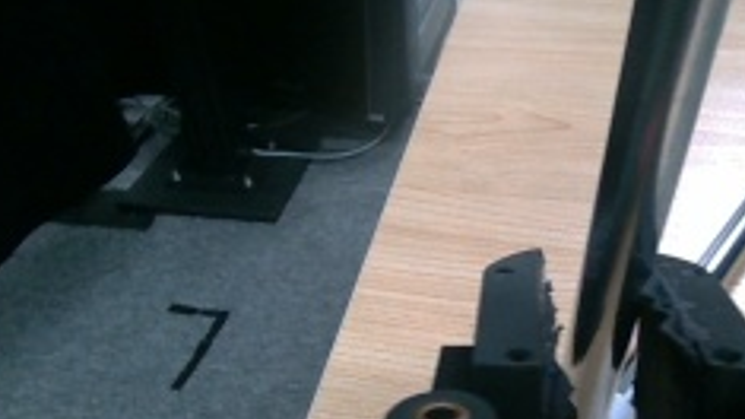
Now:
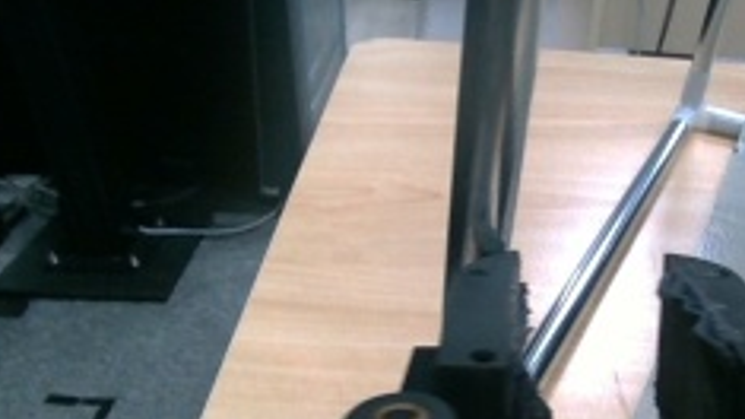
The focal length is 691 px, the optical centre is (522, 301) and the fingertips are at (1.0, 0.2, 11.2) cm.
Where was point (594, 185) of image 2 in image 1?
out of view
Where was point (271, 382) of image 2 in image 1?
[402, 309]
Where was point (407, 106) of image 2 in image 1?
[534, 30]
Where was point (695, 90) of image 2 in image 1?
out of view
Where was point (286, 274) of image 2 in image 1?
[415, 200]
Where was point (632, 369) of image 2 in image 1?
out of view
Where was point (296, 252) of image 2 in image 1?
[424, 178]
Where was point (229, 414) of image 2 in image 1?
[362, 339]
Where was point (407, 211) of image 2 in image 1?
[535, 141]
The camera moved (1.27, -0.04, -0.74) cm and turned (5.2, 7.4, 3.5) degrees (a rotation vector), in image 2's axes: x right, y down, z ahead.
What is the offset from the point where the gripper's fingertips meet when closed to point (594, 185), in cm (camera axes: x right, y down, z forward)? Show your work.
Match in image 1: out of view, so can't triangulate
Depth by eye ≈ 28.6 cm
Right of the camera = (x - centre x) × depth / focal length = (594 - 522) × 28.6 / 691 = 3.0 cm
Down from the camera = (y - centre y) × depth / focal length = (185 - 301) × 28.6 / 691 = -4.8 cm
Offset = (right, down, depth) - fingertips = (3.0, -4.8, 28.6) - (1.0, 0.2, 11.2) = (2.0, -5.0, 17.4) cm
Between the fingers? no
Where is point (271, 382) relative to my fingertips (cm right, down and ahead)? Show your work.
Match in image 1: (402, 309)
Lens distortion: small
With the camera's turn undone = (402, 309) rotated by (-5.2, -7.4, -3.5) degrees = (309, 384)
Parallax in x = 309 - 271 = 38 px
Pixels from centre = 309 - 522 = -213 px
Depth = (focal length × move right - pixels from centre × move ahead) / parallax = (691 × 1.27 - (-213) × (-0.74)) / 38 = (877.57 - 157.62) / 38 = 719.95 / 38 = 18.9 cm
Right of the camera = (x - centre x) × depth / focal length = (271 - 522) × 18.9 / 691 = -6.9 cm
Down from the camera = (y - centre y) × depth / focal length = (382 - 301) × 18.9 / 691 = 2.2 cm
Offset = (right, down, depth) - fingertips = (-6.9, 2.2, 18.9) - (1.0, 0.2, 11.2) = (-7.9, 2.0, 7.7) cm
Between the fingers? no
